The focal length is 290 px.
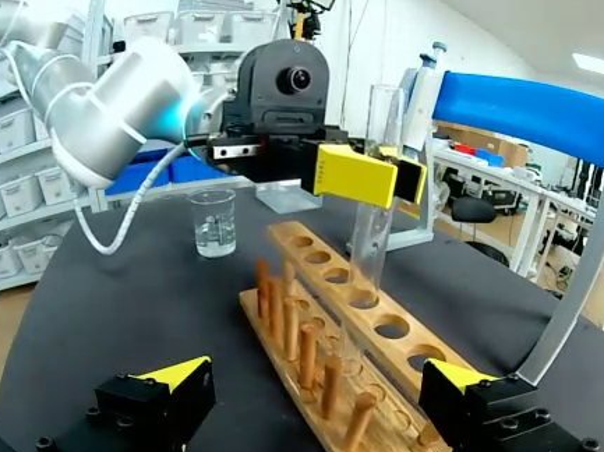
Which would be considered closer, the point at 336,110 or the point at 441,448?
the point at 441,448

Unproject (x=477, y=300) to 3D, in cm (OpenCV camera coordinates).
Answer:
(21.9, 8.9, 31.1)

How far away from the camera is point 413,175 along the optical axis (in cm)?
14.9

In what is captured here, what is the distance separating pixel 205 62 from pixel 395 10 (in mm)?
2075

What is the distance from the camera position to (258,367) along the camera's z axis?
226 millimetres

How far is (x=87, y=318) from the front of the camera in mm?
261

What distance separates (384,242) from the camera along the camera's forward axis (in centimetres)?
16.4

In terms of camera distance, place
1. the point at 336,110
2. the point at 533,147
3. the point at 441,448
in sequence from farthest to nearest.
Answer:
the point at 533,147 > the point at 336,110 > the point at 441,448

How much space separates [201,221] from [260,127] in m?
0.22

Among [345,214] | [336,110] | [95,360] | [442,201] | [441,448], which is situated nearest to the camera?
[441,448]

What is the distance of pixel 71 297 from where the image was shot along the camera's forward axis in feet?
0.96

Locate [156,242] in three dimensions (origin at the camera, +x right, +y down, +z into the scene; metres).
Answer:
(-0.239, 0.021, 0.443)

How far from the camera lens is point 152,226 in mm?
501

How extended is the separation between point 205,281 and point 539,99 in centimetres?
42.0

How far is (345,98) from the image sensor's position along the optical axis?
2.51m

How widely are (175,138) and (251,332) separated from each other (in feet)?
0.71

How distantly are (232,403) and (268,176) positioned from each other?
172 mm

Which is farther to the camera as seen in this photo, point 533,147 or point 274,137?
point 533,147

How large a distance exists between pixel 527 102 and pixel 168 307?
43.1 centimetres

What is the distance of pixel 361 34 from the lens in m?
2.34

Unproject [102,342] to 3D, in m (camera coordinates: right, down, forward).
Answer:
(-0.207, 0.111, 0.233)

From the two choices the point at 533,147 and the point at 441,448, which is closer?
the point at 441,448

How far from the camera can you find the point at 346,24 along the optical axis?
2235 mm
